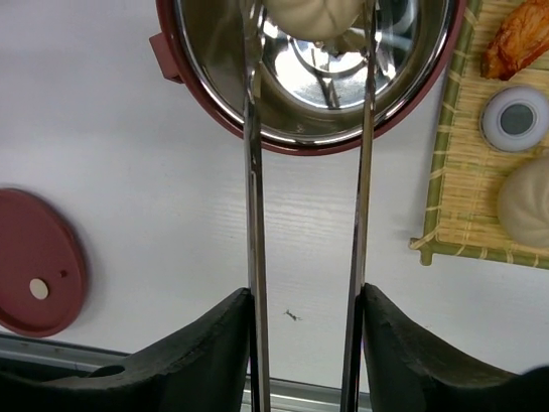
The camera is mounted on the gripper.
**If this photo were flipped top-to-bottom, on which side of centre would the fried wing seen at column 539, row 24 be: left or right?**
Right.

**If the fried wing drifted to the left in the image, would it gain clearance from the dark-red round lid?**
No.

**To find the dark-red round lid in a copy of this photo flipped top-to-bottom, should you look on the right or left?**
Left.

